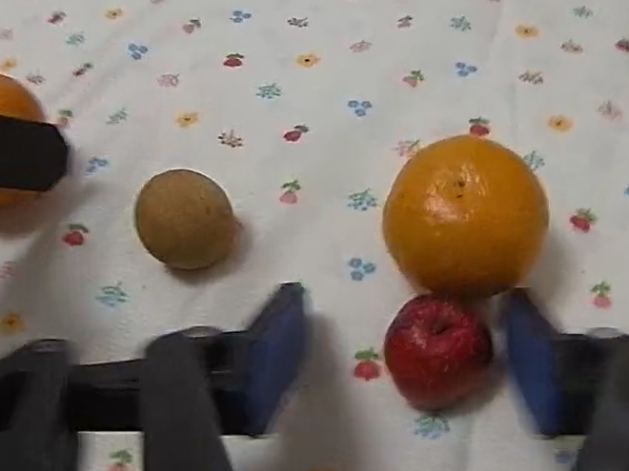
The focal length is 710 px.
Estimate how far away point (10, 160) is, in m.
0.157
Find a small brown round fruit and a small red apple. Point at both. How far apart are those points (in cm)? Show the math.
Small brown round fruit: at (186, 224), depth: about 16.9 cm
Small red apple: at (440, 352), depth: about 14.5 cm
Difference in the image plane: about 6.6 cm
Depth difference = 16.9 - 14.5 = 2.4 cm
Straight-line distance = sqrt(difference in the image plane^2 + depth difference^2) = sqrt(6.6^2 + 2.4^2) = 7.0 cm
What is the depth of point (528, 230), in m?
0.160
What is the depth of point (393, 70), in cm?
23.8
